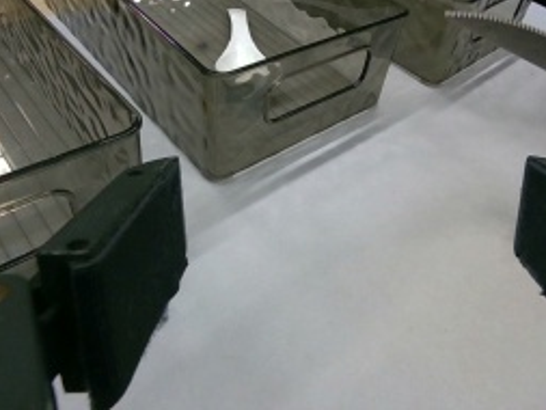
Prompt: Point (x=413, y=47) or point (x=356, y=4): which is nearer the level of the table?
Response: point (x=413, y=47)

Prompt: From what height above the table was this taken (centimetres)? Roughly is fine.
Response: 21 centimetres

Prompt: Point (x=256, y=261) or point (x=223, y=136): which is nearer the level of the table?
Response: point (x=256, y=261)

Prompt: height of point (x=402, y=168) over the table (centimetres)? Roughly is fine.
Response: 0 centimetres

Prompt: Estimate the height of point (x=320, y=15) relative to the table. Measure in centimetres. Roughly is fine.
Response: 4 centimetres

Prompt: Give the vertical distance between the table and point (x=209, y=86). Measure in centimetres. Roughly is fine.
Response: 7 centimetres

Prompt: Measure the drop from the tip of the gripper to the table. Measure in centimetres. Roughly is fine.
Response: 13 centimetres

